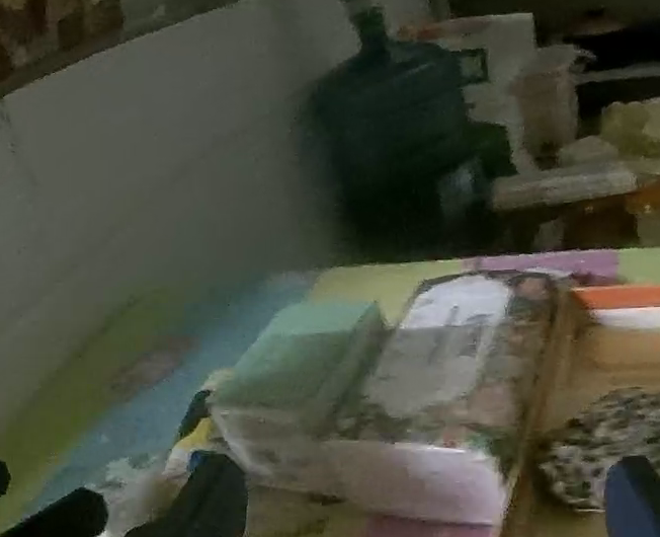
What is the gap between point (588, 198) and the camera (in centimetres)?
95.7

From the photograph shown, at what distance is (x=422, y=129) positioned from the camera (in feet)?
3.35

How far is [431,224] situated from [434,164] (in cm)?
10.2

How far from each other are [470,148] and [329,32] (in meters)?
0.37

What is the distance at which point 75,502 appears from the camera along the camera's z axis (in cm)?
20.6

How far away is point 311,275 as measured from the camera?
559 millimetres

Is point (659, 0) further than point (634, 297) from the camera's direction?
Yes

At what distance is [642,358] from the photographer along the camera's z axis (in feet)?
1.03

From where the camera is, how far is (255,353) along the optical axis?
1.115 ft

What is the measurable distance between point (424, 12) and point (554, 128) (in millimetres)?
634

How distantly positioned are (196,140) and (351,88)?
0.33 meters

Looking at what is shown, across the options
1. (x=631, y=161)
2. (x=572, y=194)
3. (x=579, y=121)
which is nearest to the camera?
(x=572, y=194)

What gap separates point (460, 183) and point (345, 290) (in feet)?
1.93

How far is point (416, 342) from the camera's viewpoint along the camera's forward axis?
12.12 inches

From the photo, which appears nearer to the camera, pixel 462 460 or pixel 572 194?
pixel 462 460

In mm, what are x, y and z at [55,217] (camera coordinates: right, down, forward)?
(-284, -54, 597)

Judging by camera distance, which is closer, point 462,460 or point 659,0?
point 462,460

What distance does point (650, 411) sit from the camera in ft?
0.80

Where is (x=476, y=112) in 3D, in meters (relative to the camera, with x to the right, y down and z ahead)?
(0.313, -0.343, 1.314)

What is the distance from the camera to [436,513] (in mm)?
269

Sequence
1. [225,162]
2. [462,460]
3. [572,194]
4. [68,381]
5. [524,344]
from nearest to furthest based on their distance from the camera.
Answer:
[462,460], [524,344], [68,381], [225,162], [572,194]

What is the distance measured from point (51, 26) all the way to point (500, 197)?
2.468 ft

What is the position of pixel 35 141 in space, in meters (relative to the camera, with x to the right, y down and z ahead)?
(-0.302, -0.129, 0.577)
